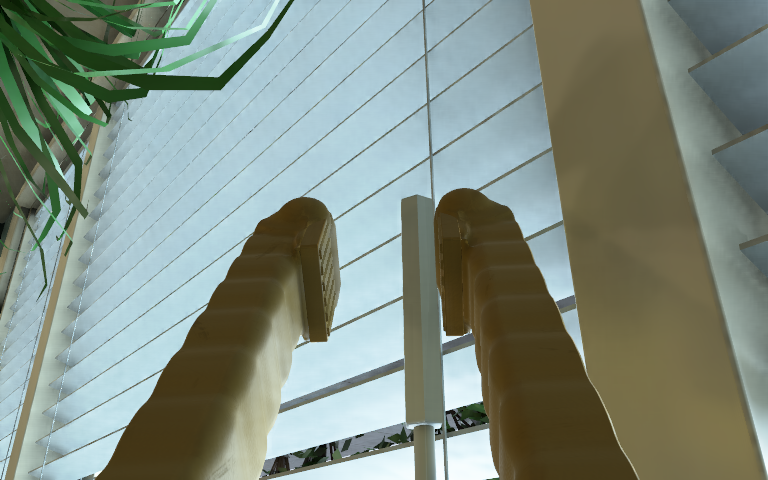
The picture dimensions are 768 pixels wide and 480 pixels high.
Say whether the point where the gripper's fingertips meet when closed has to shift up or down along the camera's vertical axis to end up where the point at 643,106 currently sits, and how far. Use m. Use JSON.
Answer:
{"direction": "up", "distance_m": 0.056}

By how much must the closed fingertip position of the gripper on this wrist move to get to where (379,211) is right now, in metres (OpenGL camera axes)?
(-0.004, 0.023, -0.186)

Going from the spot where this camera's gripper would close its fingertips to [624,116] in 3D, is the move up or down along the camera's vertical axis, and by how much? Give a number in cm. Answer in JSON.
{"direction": "up", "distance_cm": 5.3}

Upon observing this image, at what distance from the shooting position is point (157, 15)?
100.0cm

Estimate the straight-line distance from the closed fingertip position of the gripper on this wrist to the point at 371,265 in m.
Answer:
0.169

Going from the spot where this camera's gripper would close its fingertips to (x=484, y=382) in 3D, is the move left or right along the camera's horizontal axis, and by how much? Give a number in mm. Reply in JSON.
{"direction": "right", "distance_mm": 22}

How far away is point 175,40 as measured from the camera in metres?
0.456

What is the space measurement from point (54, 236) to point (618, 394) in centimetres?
125.6

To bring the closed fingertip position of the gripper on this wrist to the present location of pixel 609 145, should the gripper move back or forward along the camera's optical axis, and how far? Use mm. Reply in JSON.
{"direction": "forward", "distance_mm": 25}

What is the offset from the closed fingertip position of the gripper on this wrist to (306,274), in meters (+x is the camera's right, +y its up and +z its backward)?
(-0.024, -0.006, 0.034)

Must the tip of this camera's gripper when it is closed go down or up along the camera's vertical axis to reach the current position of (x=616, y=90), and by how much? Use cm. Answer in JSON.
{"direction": "up", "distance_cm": 6.5}

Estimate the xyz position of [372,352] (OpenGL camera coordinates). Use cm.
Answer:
(-0.7, -7.0, -40.9)

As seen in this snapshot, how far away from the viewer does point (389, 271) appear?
40.3cm

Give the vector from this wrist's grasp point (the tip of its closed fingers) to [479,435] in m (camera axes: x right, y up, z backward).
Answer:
(0.041, -0.081, -0.056)

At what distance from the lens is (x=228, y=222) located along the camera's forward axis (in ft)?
1.941

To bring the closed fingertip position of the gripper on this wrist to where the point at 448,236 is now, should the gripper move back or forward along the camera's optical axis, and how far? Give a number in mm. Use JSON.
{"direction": "back", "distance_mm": 38}

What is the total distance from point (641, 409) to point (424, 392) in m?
0.077

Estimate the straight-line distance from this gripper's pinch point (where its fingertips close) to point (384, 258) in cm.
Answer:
16.0

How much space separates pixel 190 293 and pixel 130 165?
43.2cm

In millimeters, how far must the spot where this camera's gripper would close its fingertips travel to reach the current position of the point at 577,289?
75
